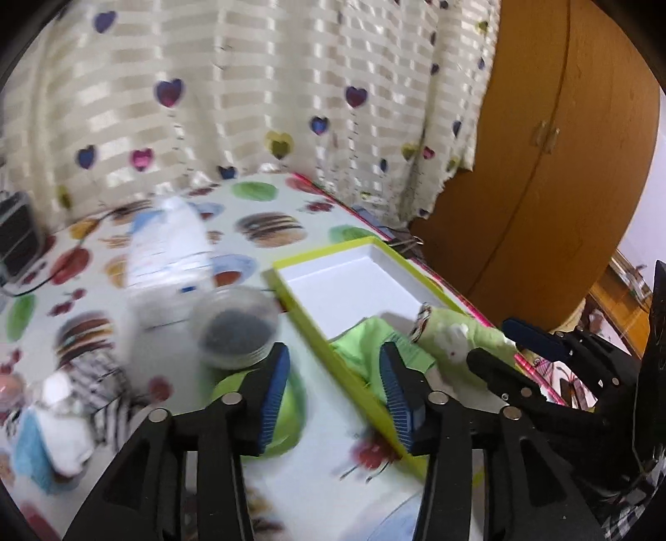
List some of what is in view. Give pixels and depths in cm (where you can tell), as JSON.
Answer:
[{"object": "wooden wardrobe", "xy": [562, 167]}, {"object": "tissue pack", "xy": [167, 250], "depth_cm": 19.0}, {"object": "green cloth", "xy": [366, 346], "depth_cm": 22.2}, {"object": "rabbit towel", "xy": [454, 337], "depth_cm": 19.6}]

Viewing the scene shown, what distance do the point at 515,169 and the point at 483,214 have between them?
0.725 feet

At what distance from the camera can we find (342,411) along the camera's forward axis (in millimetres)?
193

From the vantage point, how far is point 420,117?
26.89 inches

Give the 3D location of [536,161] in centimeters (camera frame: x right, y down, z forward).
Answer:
(67.9, -40.4, 58.0)

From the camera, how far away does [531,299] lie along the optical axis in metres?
0.74

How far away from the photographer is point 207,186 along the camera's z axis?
1.482 feet

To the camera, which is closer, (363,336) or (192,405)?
(192,405)

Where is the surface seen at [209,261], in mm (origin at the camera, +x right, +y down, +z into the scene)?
(-108, -19, 206)

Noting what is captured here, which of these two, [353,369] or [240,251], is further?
[240,251]

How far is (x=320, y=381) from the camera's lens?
0.692ft

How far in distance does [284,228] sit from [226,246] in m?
0.10

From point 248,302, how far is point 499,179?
0.93 m

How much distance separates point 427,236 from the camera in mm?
1036

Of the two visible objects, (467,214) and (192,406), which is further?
(467,214)

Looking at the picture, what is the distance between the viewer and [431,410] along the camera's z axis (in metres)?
0.07

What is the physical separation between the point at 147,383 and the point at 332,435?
16.5 centimetres

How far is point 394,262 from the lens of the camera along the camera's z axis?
1.054 feet
